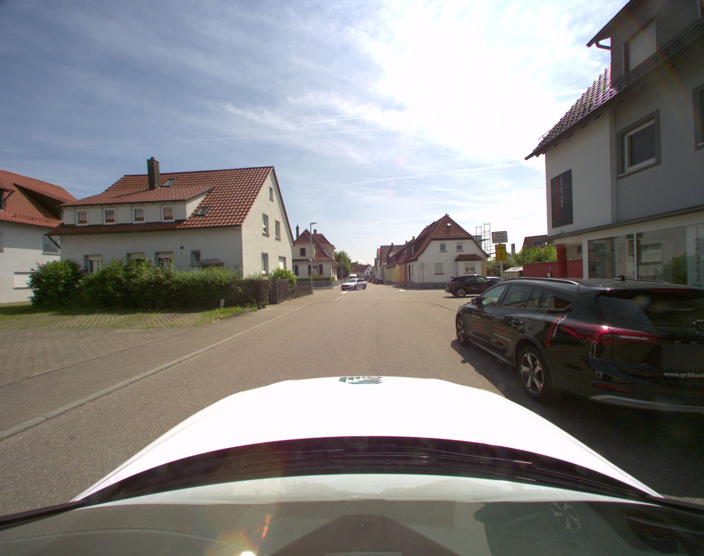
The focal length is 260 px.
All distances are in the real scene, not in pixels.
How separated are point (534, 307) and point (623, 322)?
1.05m

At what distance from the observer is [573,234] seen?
986 centimetres

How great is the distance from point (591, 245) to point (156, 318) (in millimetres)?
16305

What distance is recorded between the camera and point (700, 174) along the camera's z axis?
20.8ft

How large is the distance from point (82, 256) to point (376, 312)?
17.7 metres

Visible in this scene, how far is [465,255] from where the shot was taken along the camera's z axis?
33.2 metres

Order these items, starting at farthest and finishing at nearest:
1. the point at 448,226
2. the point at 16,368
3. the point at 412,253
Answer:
the point at 412,253 > the point at 448,226 > the point at 16,368

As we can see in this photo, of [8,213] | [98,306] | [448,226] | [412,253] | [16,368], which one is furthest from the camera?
[412,253]

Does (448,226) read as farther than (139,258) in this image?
Yes

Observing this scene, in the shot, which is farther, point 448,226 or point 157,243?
point 448,226

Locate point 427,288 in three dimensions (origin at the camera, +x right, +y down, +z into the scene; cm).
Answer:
(892, 146, 3311)

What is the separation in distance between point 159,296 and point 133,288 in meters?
1.44

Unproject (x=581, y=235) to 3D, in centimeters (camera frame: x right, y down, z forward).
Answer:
(835, -151, 979)

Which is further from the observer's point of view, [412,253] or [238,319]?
[412,253]

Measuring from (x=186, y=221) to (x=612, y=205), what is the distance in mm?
19257

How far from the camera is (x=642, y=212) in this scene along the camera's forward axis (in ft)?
25.1

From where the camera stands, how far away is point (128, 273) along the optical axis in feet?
41.4

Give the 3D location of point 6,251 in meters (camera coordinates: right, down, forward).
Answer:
(-25.88, -1.80, 19.48)

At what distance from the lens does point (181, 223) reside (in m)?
15.0

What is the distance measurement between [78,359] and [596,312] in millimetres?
8210

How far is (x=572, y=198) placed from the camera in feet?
32.5

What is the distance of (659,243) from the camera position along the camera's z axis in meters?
9.90

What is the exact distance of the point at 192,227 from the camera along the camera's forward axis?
1465 cm
